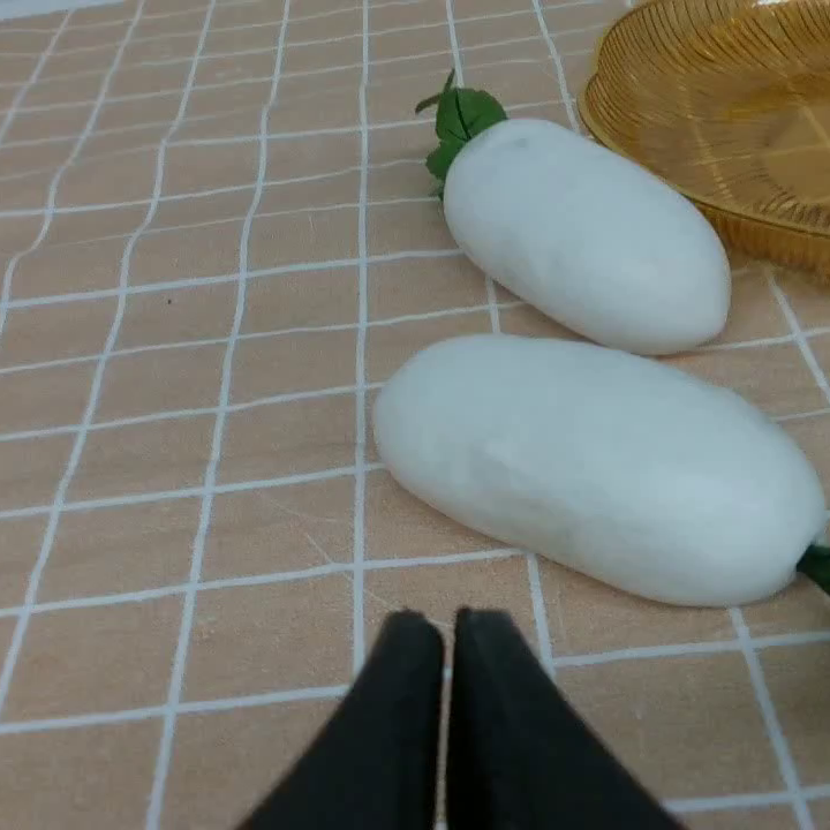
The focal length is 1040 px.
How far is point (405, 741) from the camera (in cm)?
8.7
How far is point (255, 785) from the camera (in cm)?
24.6
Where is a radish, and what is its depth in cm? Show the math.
Location: (570, 223)
Opposite edges: (528, 301), (604, 148)
Span in the image = √((604 − 528)² + (301 − 148)²) = 171 px
Physical span ≈ 5.7 cm
Distance from the camera = focal length × physical span / span in the image = 1040 × 5.7 / 171 = 34.7 cm
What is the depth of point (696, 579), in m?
0.255
